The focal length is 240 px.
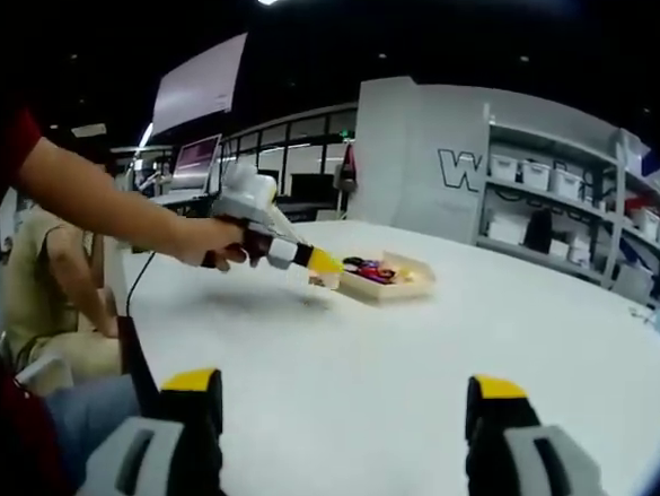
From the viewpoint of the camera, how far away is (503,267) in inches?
26.07

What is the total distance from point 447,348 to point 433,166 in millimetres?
2627

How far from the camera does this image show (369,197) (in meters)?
2.683

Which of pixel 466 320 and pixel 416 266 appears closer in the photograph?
pixel 466 320

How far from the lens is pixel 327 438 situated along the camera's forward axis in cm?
12.5

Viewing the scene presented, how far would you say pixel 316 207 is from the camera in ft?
8.567

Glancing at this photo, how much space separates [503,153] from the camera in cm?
185.8

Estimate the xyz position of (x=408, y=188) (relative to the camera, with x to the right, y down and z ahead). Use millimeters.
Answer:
(913, -712, 2614)

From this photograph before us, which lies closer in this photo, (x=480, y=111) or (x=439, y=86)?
(x=480, y=111)

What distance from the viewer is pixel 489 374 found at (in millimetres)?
184

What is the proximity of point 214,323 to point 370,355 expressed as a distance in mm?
184

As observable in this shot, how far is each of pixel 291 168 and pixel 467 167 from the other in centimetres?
306.4

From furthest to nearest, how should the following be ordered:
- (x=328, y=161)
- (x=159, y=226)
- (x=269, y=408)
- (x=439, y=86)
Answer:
(x=328, y=161) → (x=439, y=86) → (x=159, y=226) → (x=269, y=408)

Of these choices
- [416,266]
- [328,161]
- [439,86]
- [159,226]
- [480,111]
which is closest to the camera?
[159,226]

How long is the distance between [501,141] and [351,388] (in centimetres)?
273.0

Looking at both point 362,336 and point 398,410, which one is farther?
point 362,336

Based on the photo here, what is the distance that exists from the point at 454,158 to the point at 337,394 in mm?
2746

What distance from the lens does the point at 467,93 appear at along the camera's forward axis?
199.3cm

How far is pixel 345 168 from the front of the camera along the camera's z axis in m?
2.630

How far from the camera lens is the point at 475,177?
2.163 metres

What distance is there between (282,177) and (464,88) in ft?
11.422

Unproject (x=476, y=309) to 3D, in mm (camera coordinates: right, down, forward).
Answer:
(251, 101, 342)

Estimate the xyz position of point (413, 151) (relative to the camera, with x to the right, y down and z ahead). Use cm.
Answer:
(95.8, -114.2, 250.4)
